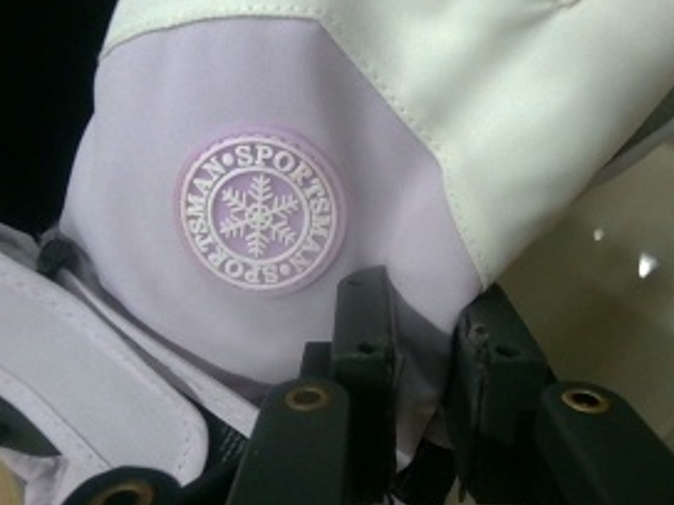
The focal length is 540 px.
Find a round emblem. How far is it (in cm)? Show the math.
Location: (261, 211)
Opposite edges: (182, 211), (340, 211)
Size in the image = 340 − 182 = 158 px
Physical size ≈ 2.8 cm
Depth = focal length × physical size ÷ size in the image = 540 × 2.8 ÷ 158 = 9.6 cm
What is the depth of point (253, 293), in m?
0.100
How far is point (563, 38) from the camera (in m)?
0.081
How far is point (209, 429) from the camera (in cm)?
10.3
